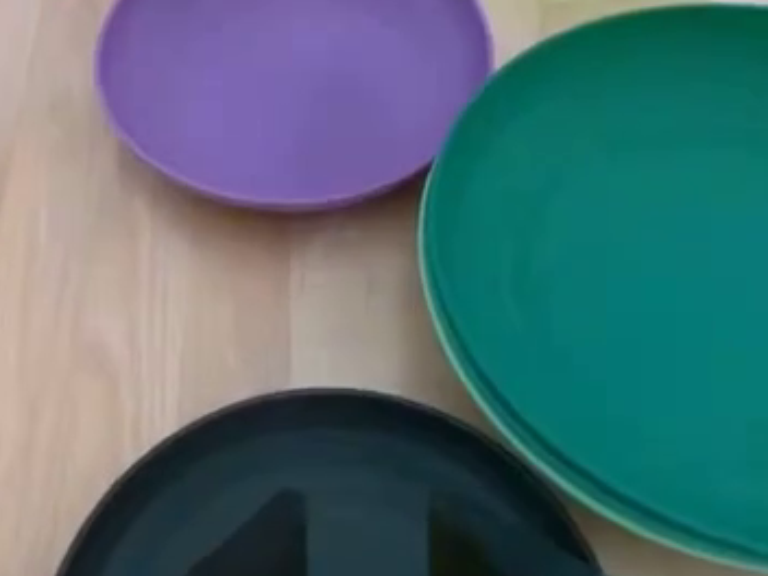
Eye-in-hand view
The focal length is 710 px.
the large green plate at pixel (708, 236) depth along approach from fingertips - 214 mm
side offset from the fingertips to the large green plate at pixel (708, 236) - right: 169 mm
Up or down in image to aim the jaws at the large green plate at pixel (708, 236) - up
